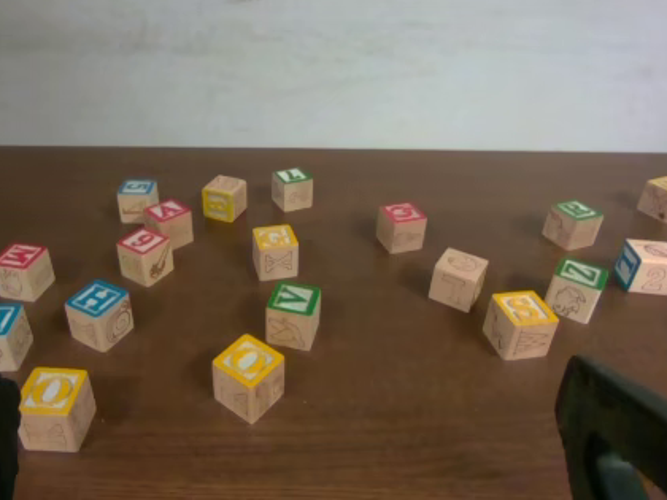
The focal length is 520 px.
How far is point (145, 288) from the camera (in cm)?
39.7
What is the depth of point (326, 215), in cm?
49.7
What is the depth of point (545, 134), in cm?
62.3
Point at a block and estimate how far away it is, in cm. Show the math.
Position in the image: (248, 367)
Endpoints: (223, 403), (274, 351)
Size in the image = √((274 - 223)² + (403 - 351)²) = 73 px
Real size ≈ 4.2 cm
Depth = focal length · real size / size in the image = 520 · 4.2 / 73 = 29.9 cm
